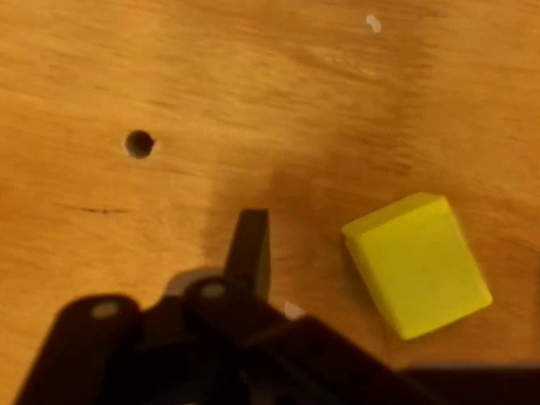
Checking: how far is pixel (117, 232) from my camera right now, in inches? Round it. The range from the camera to pixel (117, 232) is 8 inches.
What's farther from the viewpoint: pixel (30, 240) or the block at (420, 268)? For pixel (30, 240) versus the block at (420, 268), the deeper object is pixel (30, 240).
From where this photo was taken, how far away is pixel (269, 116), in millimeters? Relative to the camera, pixel (269, 116) sits at a depth of 187 millimeters.
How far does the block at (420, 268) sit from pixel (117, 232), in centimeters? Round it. Between pixel (117, 232) and the block at (420, 268), the distance is 10 centimeters.
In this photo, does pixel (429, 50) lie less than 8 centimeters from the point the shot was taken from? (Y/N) N
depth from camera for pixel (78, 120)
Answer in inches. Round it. The depth of pixel (78, 120) is 8 inches.
